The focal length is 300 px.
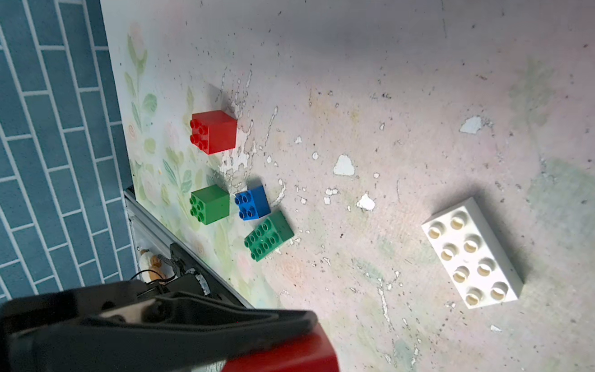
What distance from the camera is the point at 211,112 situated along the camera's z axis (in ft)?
1.19

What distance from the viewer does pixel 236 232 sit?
414 millimetres

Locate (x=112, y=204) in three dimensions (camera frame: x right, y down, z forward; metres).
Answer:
(-0.431, 0.042, 0.687)

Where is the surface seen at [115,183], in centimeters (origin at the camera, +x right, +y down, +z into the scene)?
(-41.4, -0.4, 67.6)

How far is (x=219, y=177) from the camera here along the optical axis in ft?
1.35

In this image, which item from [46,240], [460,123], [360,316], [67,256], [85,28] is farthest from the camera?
[67,256]

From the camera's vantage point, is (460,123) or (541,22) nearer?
(541,22)

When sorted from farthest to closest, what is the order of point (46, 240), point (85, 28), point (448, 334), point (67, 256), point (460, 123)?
1. point (67, 256)
2. point (46, 240)
3. point (85, 28)
4. point (448, 334)
5. point (460, 123)

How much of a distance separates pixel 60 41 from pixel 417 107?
0.61 m

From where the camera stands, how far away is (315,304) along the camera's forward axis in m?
0.34

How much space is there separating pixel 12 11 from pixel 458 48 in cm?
63.9

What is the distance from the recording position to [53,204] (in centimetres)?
60.0

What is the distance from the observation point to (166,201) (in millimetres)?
542

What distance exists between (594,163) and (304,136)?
0.652 ft

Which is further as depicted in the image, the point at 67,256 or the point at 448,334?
the point at 67,256

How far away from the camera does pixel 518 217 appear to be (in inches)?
7.79

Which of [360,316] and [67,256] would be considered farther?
[67,256]

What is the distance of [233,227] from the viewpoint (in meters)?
0.42

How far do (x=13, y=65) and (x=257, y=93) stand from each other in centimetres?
47.3

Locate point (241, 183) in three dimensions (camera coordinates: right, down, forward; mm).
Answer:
(-71, -1, 382)

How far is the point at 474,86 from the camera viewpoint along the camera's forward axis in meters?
0.20

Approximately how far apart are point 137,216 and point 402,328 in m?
0.62

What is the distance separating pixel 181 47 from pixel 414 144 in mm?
315
